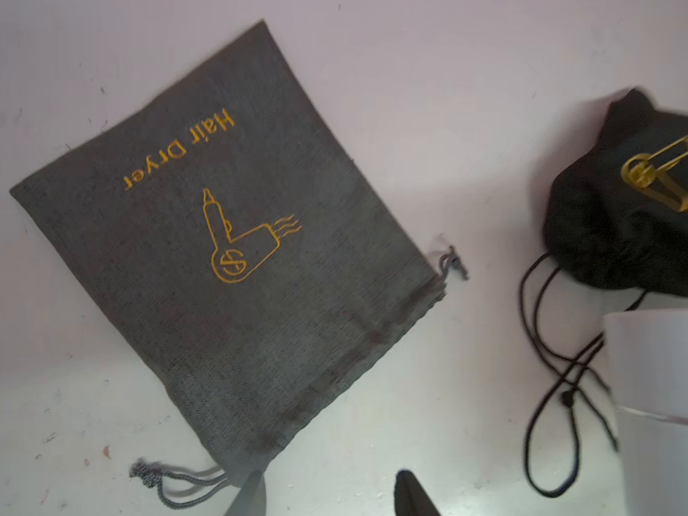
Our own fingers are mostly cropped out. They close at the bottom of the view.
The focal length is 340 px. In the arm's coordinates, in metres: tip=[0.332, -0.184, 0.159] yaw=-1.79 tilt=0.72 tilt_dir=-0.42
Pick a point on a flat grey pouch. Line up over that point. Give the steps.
Flat grey pouch: pixel (230, 251)
Going straight down, the gripper lands at: (294, 427)
Error right in the image ≈ -0.049 m
Error up in the image ≈ 0.115 m
Image right, in the arm's axes = (cos(yaw), sin(yaw)) = (cos(-1.79), sin(-1.79)) = (-0.217, -0.976)
Image up, in the arm's axes = (-sin(yaw), cos(yaw)) = (0.976, -0.217)
Move = error right × image right + error up × image up = -0.049 × (-0.217, -0.976) + 0.115 × (0.976, -0.217) = (0.123, 0.023) m
New position = tip + move = (0.332, -0.184) + (0.123, 0.023) = (0.455, -0.161) m
Length of the move = √(0.123² + 0.023²) = 0.125 m
Lined up before moving (within 0.02 m)? 0.125 ≥ 0.02, so no
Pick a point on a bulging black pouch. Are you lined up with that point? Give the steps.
Bulging black pouch: pixel (676, 210)
Going straight down, the gripper lands at: (294, 427)
Error right in the image ≈ 0.271 m
Error up in the image ≈ 0.142 m
Image right, in the arm's axes = (cos(yaw), sin(yaw)) = (cos(-1.79), sin(-1.79)) = (-0.217, -0.976)
Image up, in the arm's axes = (-sin(yaw), cos(yaw)) = (0.976, -0.217)
Move = error right × image right + error up × image up = 0.271 × (-0.217, -0.976) + 0.142 × (0.976, -0.217) = (0.080, -0.295) m
New position = tip + move = (0.332, -0.184) + (0.080, -0.295) = (0.412, -0.479) m
Length of the move = √(0.080² + (-0.295)²) = 0.306 m
Lined up (within 0.02 m)? 0.306 ≥ 0.02, so no
